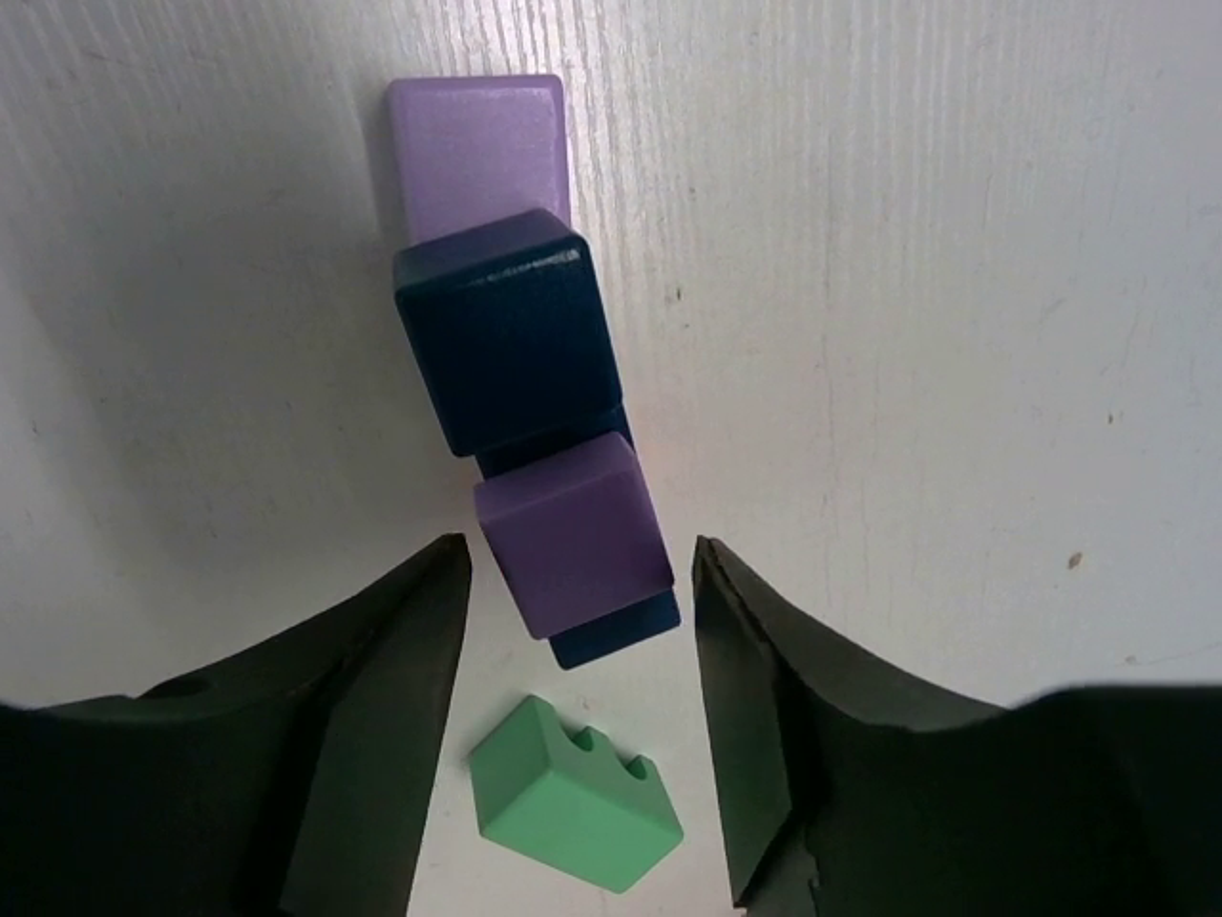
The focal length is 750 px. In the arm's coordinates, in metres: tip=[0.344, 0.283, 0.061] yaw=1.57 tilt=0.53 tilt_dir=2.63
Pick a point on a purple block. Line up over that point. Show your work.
Purple block: pixel (569, 524)
Spot straight below the gripper: (579, 553)
Offset right in the picture ≈ -0.005 m
Offset up in the picture ≈ 0.013 m
Picture right, in the arm's axes = (cos(yaw), sin(yaw)) = (cos(1.57), sin(1.57)) = (0.001, 1.000)
Picture up, in the arm's axes = (-sin(yaw), cos(yaw)) = (-1.000, 0.001)
Move = offset right * picture right + offset up * picture up = -0.005 * (0.001, 1.000) + 0.013 * (-1.000, 0.001) = (-0.013, -0.005) m
New position = tip + move = (0.344, 0.283) + (-0.013, -0.005) = (0.331, 0.278) m
Length of the move = sqrt((-0.013)^2 + (-0.005)^2) = 0.014 m
Lined up to begin with (within 0.02 m)? 0.014 < 0.02, so yes
